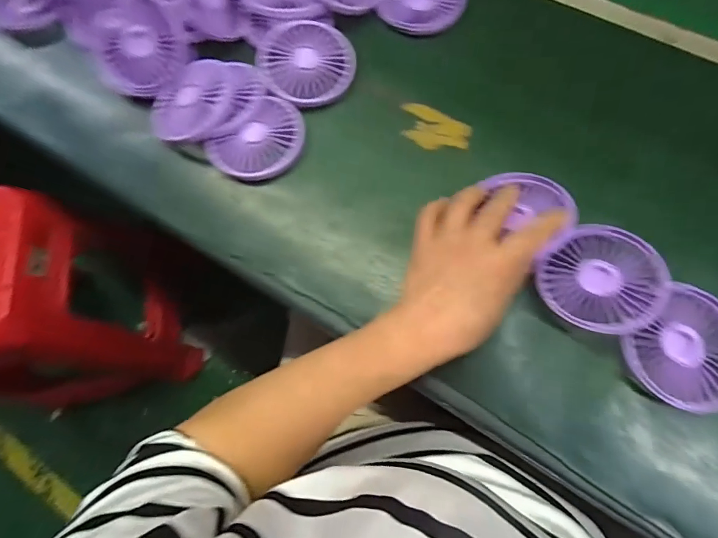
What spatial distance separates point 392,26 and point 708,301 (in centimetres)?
37.5

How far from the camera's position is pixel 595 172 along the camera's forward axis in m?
0.553

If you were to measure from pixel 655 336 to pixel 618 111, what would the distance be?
1.189 ft

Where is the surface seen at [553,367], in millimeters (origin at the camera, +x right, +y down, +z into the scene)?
(151, 75, 315)

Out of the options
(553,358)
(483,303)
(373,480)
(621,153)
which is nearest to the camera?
(373,480)

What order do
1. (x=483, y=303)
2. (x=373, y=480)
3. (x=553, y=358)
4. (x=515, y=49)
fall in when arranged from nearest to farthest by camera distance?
(x=373, y=480) → (x=483, y=303) → (x=553, y=358) → (x=515, y=49)

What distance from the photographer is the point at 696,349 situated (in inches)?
11.43

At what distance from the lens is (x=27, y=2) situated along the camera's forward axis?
1.569 feet

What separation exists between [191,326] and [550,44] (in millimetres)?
968

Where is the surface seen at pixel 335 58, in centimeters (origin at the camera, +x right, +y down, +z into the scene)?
(-2.2, -20.8, 39.8)

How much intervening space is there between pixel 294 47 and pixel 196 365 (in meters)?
0.897

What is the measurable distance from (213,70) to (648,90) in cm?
50.9

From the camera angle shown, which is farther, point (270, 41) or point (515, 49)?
point (515, 49)

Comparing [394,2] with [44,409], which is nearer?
[394,2]

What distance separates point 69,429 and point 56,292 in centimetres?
55.2

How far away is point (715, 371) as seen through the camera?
282 millimetres

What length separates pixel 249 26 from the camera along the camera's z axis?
431mm

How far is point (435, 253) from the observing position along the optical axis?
30.0 cm

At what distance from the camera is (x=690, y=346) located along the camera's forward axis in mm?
292

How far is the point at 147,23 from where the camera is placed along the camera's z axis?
409mm

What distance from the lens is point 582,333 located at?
314 millimetres

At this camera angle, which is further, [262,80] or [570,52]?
[570,52]

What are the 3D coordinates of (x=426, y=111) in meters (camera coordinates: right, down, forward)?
(0.065, -0.149, 0.378)
